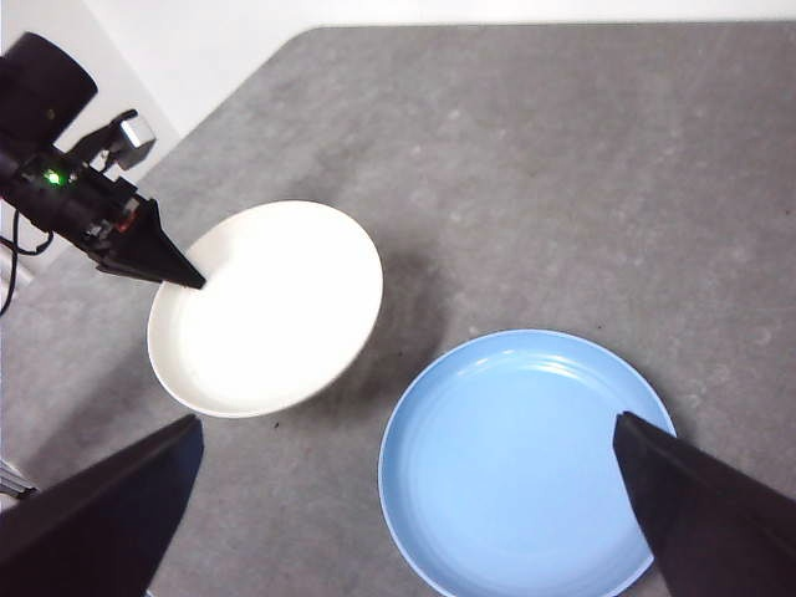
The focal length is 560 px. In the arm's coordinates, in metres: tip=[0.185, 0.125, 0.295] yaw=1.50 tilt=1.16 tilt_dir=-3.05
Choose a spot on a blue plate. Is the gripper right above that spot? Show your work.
Blue plate: pixel (530, 460)
Going straight down, the gripper lands: below the image
Error right in the image: about -0.005 m
Error up in the image: about 0.124 m
Image right, in the arm's axes = (cos(yaw), sin(yaw)) = (cos(1.50), sin(1.50)) = (0.071, 0.997)
Image up, in the arm's axes = (-sin(yaw), cos(yaw)) = (-0.997, 0.071)
Move = error right * image right + error up * image up = -0.005 * (0.071, 0.997) + 0.124 * (-0.997, 0.071) = (-0.124, 0.004) m
New position = tip + move = (0.185, 0.125) + (-0.124, 0.004) = (0.061, 0.129) m
Distance to move = sqrt((-0.124)^2 + 0.004^2) = 0.124 m
Lined up (within 0.02 m)? 0.124 >= 0.02, so no
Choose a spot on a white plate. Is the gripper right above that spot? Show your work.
White plate: pixel (268, 311)
Going straight down, the gripper lands: below the image
Error right in the image: about -0.191 m
Error up in the image: about 0.250 m
Image right, in the arm's axes = (cos(yaw), sin(yaw)) = (cos(1.50), sin(1.50)) = (0.071, 0.997)
Image up, in the arm's axes = (-sin(yaw), cos(yaw)) = (-0.997, 0.071)
Move = error right * image right + error up * image up = -0.191 * (0.071, 0.997) + 0.250 * (-0.997, 0.071) = (-0.263, -0.173) m
New position = tip + move = (0.185, 0.125) + (-0.263, -0.173) = (-0.078, -0.048) m
Distance to move = sqrt((-0.263)^2 + (-0.173)^2) = 0.315 m
Lined up (within 0.02 m)? 0.315 >= 0.02, so no
